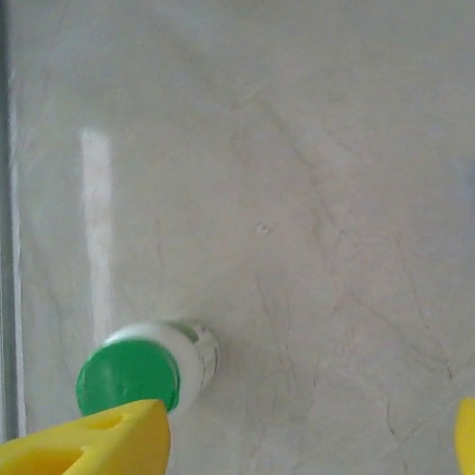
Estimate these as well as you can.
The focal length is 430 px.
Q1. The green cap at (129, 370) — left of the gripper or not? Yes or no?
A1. Yes.

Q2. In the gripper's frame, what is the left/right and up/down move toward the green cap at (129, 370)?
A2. Move 7.3 cm left and 4.5 cm down.

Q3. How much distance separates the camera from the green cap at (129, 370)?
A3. About 17.5 cm from the camera.

